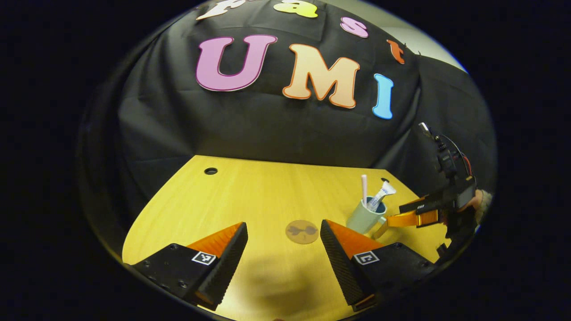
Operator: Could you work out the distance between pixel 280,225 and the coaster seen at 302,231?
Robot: 2in.
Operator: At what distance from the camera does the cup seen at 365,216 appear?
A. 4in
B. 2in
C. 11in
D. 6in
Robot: C
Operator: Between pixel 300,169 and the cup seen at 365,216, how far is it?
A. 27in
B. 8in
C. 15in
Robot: C
